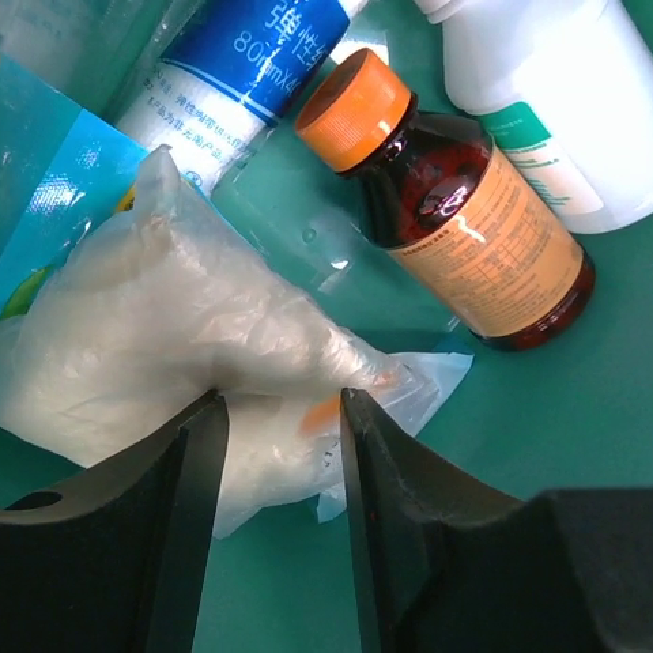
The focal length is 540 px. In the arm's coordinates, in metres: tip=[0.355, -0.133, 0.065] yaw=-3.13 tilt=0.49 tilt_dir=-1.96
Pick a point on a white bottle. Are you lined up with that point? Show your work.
White bottle: at (562, 78)
Where the gripper would land: (282, 399)
Error right in the image: about 0.073 m
Error up in the image: about 0.082 m
Image right, in the arm's axes = (cos(yaw), sin(yaw)) = (cos(-3.13), sin(-3.13)) = (-1.000, -0.012)
Image up, in the arm's axes = (-sin(yaw), cos(yaw)) = (0.012, -1.000)
Move = error right * image right + error up * image up = 0.073 * (-1.000, -0.012) + 0.082 * (0.012, -1.000) = (-0.072, -0.083) m
New position = tip + move = (0.355, -0.133) + (-0.072, -0.083) = (0.283, -0.216) m
Length of the move = sqrt((-0.072)^2 + (-0.083)^2) = 0.110 m
Lined up (within 0.02 m)? 0.110 >= 0.02, so no
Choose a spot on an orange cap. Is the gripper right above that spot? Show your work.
Orange cap: at (353, 112)
Where the gripper would land: (282, 399)
Error right in the image: about 0.021 m
Error up in the image: about 0.074 m
Image right, in the arm's axes = (cos(yaw), sin(yaw)) = (cos(-3.13), sin(-3.13)) = (-1.000, -0.012)
Image up, in the arm's axes = (-sin(yaw), cos(yaw)) = (0.012, -1.000)
Move = error right * image right + error up * image up = 0.021 * (-1.000, -0.012) + 0.074 * (0.012, -1.000) = (-0.020, -0.074) m
New position = tip + move = (0.355, -0.133) + (-0.020, -0.074) = (0.335, -0.207) m
Length of the move = sqrt((-0.020)^2 + (-0.074)^2) = 0.077 m
Lined up (within 0.02 m)? 0.077 >= 0.02, so no
